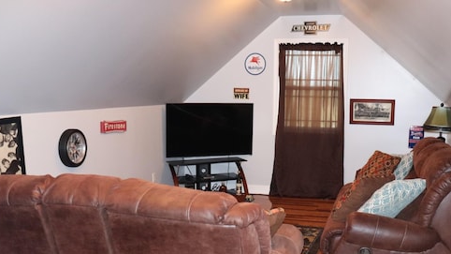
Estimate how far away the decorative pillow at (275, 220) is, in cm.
299.8
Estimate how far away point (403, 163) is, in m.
4.99
